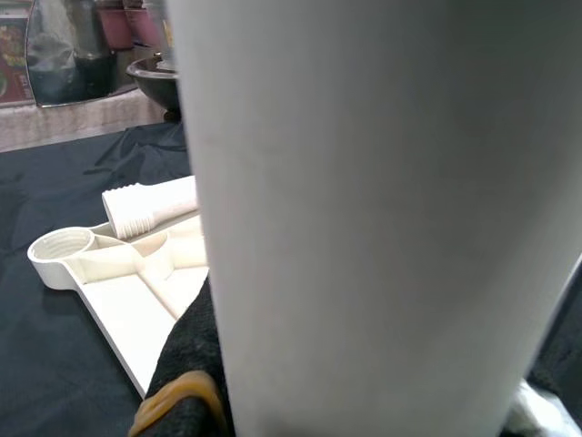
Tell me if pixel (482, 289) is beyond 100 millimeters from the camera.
No

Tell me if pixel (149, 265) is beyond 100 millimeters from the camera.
Yes

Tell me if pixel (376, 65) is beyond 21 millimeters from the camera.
Yes

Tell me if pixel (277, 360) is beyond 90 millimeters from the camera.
No

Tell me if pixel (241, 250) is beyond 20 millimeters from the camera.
Yes

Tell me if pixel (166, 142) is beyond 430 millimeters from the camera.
Yes

